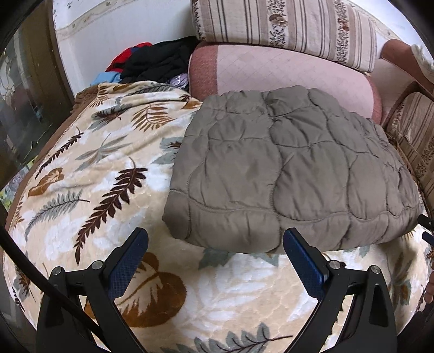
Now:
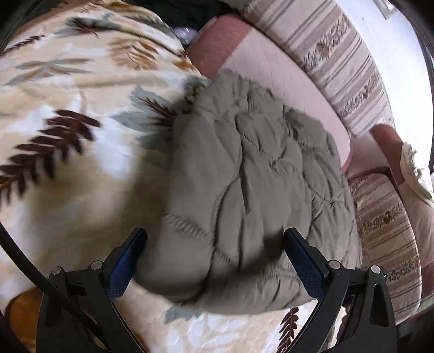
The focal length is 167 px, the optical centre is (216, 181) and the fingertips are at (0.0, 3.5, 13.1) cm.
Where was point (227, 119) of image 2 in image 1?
[201, 134]
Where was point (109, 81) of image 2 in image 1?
[142, 144]
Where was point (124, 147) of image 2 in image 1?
[164, 175]
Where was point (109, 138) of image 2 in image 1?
[153, 173]
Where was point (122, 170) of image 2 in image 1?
[165, 186]
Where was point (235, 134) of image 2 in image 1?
[205, 141]
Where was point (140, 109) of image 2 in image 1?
[168, 151]
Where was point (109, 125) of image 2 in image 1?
[152, 167]
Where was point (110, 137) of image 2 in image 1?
[154, 173]
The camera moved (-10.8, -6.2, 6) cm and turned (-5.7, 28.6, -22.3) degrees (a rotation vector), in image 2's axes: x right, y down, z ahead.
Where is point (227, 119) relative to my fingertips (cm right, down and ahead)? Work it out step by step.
Same point in image 1: (201, 134)
Lens distortion: small
Without the rotation = (201, 134) rotated by (5.7, -28.6, 22.3) degrees = (134, 85)
Shift in x = 134 - 227 = -93 px
Pixels from centre = 134 - 216 = -82 px
Depth = (focal length * move right - pixels from centre * move ahead) / shift = (167 * (-10.8) - (-82) * 6) / (-93) = (-1803.6 - (-492)) / (-93) = -1311.6 / (-93) = 14.1 cm
Right of the camera ≈ 1.0 cm
Down from the camera ≈ -5.4 cm
Offset = (right, down, depth) - fingertips = (1.0, -5.4, 14.1) - (0.0, 3.5, 13.1) = (1.0, -8.9, 1.0) cm
If I closed now, would that point be between the fingertips? no
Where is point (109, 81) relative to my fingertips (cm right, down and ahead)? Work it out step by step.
Same point in image 1: (142, 144)
Lens distortion: too large to triangulate
Depth by eye ≈ 15.9 cm
Right of the camera ≈ -14.3 cm
Down from the camera ≈ -13.3 cm
Offset = (right, down, depth) - fingertips = (-14.3, -13.3, 15.9) - (0.0, 3.5, 13.1) = (-14.3, -16.8, 2.8) cm
If I closed now, would that point be between the fingertips? no
